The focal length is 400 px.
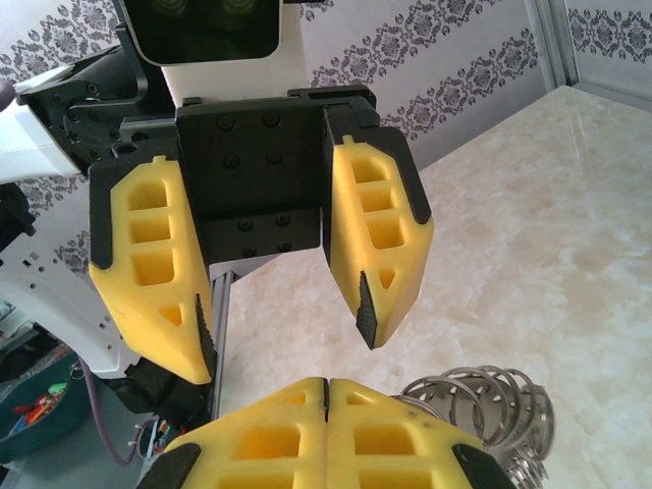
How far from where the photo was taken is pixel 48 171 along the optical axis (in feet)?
0.836

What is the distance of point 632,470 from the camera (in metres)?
0.288

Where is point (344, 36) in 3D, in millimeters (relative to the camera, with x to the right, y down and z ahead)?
(30, -341, 639)

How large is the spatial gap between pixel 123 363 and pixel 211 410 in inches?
5.91

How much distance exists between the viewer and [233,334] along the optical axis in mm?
674

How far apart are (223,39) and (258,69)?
19 millimetres

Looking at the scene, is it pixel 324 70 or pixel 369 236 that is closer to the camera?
pixel 369 236

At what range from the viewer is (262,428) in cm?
7.1

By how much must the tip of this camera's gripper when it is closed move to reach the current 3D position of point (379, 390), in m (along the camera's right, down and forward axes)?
(0.059, 0.124, 0.355)

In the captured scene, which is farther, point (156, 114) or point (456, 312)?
point (456, 312)

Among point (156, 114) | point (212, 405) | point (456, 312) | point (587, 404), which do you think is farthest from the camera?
point (212, 405)

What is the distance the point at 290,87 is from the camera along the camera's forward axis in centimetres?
15.2

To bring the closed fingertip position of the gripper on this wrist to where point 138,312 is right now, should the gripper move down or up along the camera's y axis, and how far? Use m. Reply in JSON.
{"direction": "up", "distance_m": 0.019}

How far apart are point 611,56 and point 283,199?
66.9cm

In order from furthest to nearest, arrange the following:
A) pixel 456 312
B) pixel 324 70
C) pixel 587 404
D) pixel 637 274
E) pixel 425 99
pixel 425 99, pixel 324 70, pixel 456 312, pixel 637 274, pixel 587 404

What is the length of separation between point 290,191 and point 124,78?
13.0 cm

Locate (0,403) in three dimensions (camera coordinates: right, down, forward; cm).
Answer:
(-65.6, 31.2, 79.9)

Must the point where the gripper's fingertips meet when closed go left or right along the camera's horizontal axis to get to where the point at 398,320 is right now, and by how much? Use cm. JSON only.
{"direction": "right", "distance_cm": 2.0}

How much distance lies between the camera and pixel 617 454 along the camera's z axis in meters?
0.298

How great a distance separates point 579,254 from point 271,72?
42.0 cm

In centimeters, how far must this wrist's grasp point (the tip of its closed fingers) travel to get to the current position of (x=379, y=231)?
5.2

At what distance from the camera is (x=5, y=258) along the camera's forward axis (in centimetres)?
38.3

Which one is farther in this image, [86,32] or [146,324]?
[86,32]

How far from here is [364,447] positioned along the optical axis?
2.84 inches

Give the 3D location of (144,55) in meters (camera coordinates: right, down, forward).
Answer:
(-0.058, -0.062, 0.127)

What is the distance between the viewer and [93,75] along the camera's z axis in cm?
21.0

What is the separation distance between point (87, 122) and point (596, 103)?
0.674m
